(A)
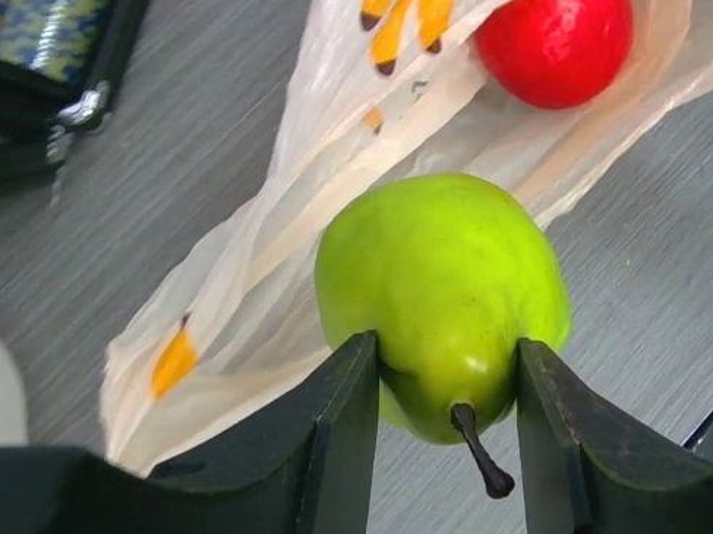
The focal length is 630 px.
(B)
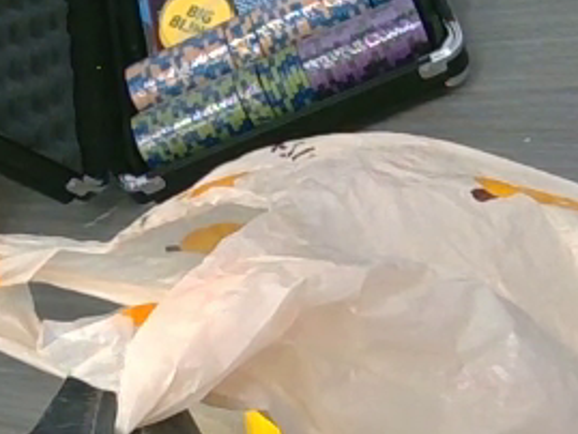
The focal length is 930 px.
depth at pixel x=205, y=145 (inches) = 22
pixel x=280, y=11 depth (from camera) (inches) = 22
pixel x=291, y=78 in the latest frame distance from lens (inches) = 21
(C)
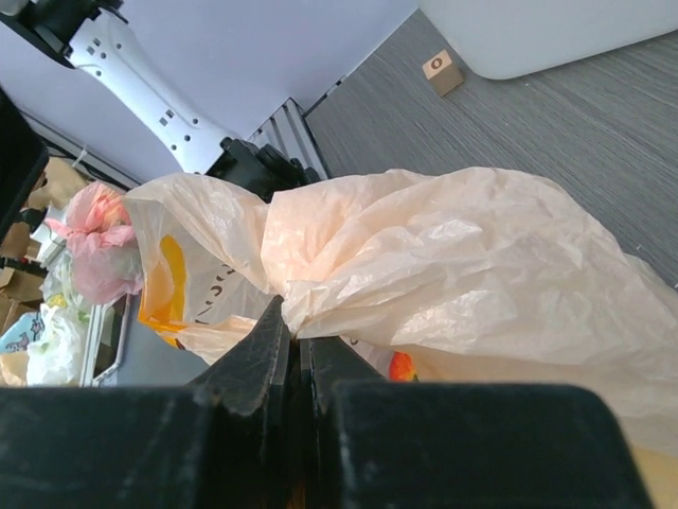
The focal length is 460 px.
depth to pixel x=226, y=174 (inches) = 18
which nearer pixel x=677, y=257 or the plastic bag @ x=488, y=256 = plastic bag @ x=488, y=256
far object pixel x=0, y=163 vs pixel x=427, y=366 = pixel x=0, y=163
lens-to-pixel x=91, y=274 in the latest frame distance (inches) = 30
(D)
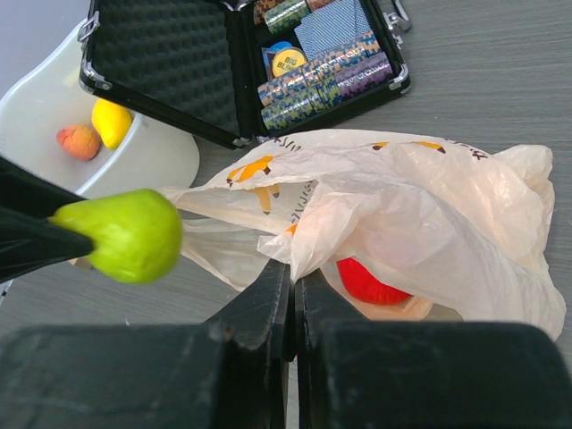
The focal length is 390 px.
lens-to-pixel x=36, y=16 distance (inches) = 30
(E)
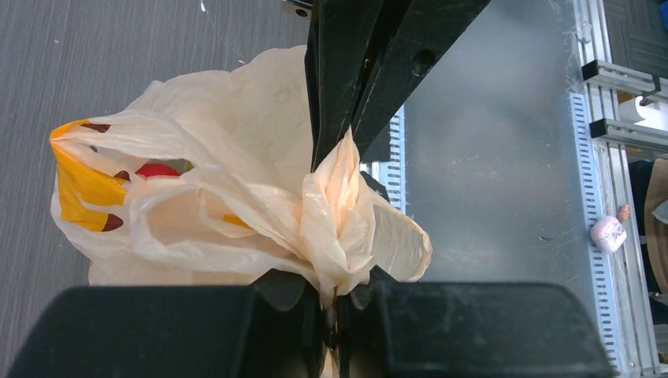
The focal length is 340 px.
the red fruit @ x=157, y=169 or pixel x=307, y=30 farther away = pixel x=307, y=30
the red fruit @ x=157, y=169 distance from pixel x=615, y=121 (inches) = 29
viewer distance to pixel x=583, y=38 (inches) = 25
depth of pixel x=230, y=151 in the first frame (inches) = 15
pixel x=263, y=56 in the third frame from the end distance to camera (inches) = 28
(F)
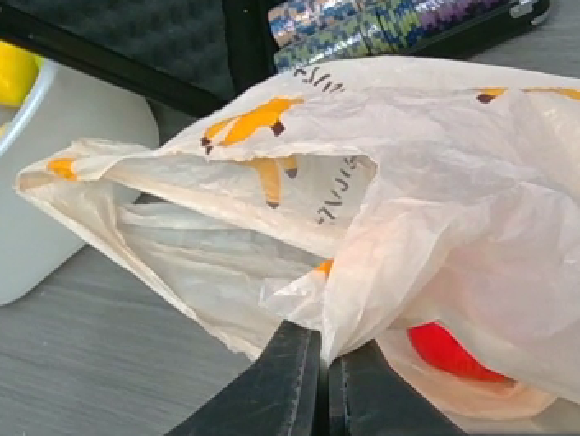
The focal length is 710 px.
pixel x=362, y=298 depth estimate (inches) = 5
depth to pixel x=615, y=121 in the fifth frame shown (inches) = 23
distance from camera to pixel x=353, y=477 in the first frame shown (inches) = 4
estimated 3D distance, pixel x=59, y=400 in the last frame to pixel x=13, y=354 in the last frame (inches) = 3
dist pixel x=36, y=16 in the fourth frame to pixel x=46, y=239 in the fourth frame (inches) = 29
